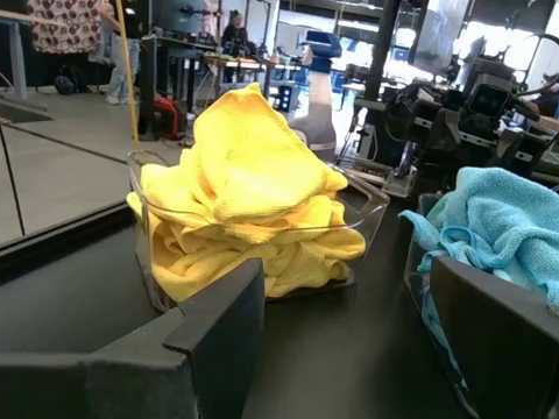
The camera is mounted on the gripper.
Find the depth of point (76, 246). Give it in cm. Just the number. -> 42.4
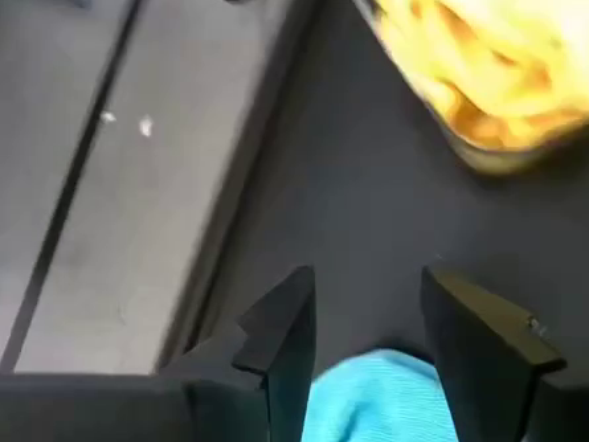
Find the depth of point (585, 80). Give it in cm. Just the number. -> 16.5
